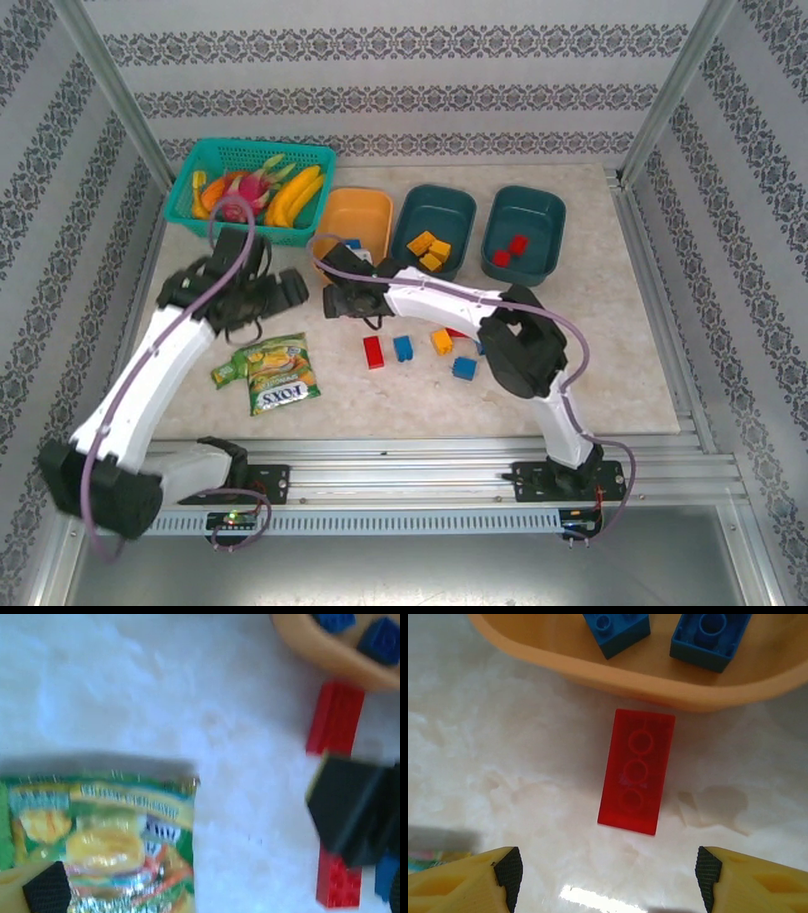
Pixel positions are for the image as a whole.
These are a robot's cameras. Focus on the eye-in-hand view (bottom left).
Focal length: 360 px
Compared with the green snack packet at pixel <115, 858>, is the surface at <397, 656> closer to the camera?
No
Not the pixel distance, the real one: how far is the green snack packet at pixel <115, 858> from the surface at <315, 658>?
Approx. 0.217 m
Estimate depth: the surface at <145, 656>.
Approx. 0.278 m
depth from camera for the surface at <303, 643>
Approx. 0.267 m
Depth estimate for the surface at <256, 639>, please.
Approx. 0.294 m
